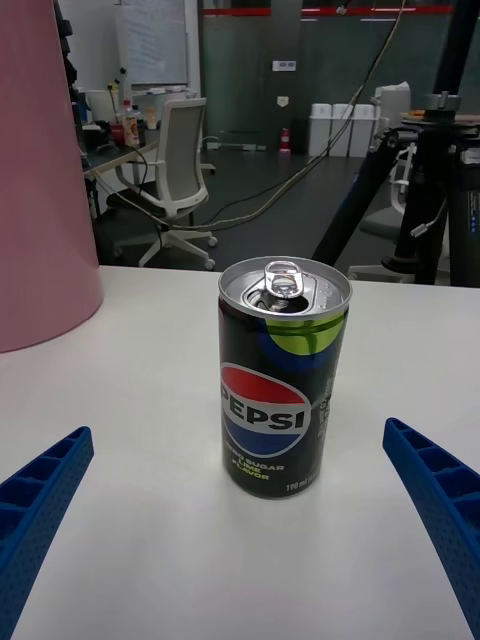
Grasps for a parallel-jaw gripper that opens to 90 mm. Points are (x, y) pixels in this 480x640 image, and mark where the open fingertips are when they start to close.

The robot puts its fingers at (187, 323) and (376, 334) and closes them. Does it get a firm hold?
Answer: Yes

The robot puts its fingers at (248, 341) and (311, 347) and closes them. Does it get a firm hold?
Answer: No

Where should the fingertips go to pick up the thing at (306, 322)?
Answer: [[194, 337], [368, 351]]

